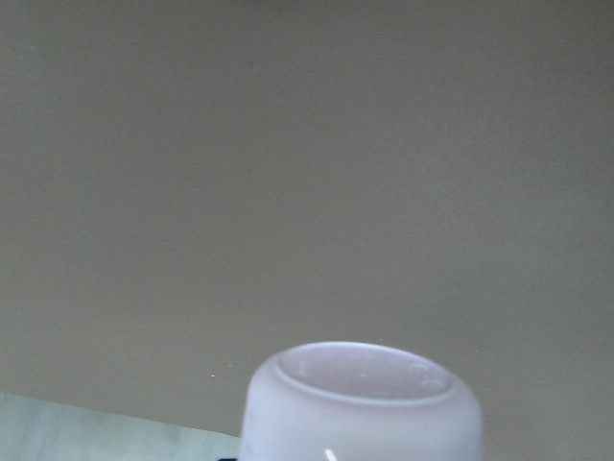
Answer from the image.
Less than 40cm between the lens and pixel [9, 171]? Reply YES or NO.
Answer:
YES.
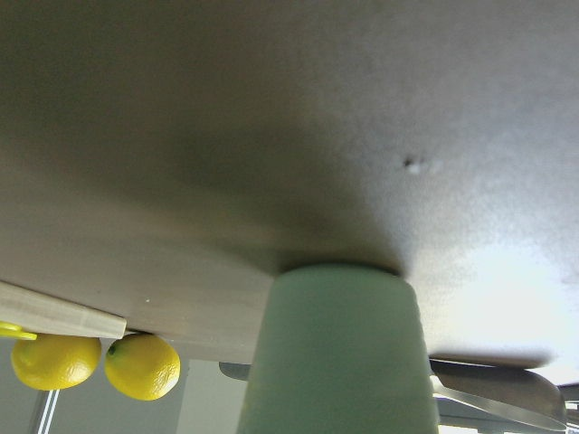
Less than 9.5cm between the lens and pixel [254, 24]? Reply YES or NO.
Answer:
YES.
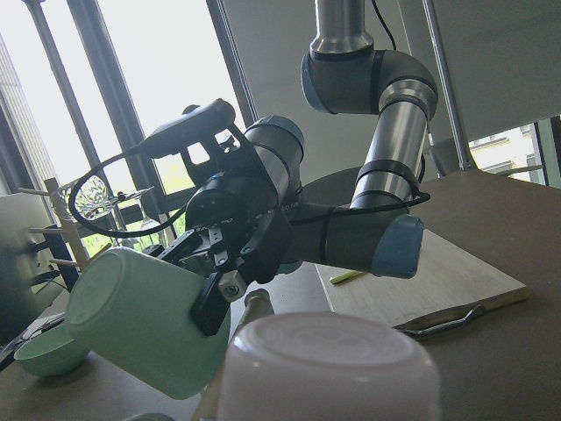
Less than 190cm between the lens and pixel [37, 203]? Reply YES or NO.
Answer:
YES.
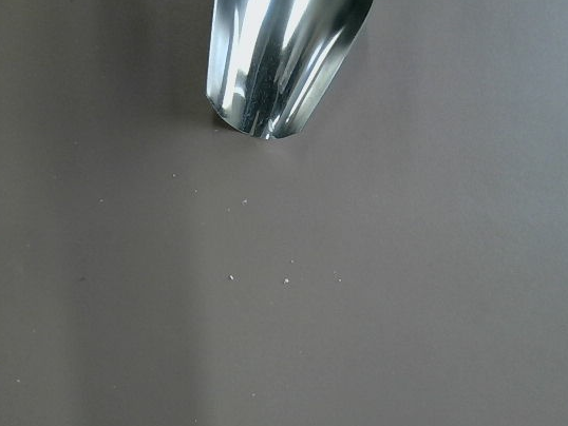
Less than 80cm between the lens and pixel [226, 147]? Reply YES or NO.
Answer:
YES.
